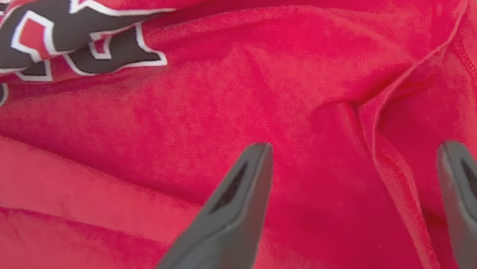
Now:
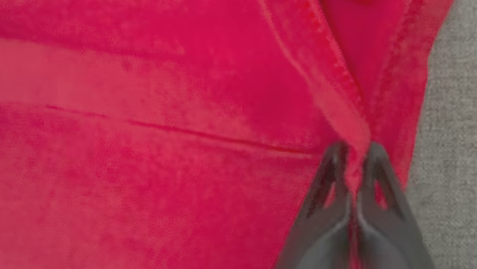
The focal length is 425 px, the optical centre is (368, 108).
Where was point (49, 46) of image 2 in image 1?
hidden
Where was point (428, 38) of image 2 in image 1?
out of view
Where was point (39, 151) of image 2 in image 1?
out of view
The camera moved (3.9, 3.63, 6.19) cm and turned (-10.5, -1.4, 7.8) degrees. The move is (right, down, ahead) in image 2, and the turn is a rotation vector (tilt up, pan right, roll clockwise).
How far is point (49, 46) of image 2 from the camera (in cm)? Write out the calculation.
In image 1: hidden, so can't triangulate
Depth ≈ 11.8 cm
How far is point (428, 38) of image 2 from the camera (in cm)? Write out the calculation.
In image 1: out of view, so can't triangulate
Depth ≈ 10.7 cm
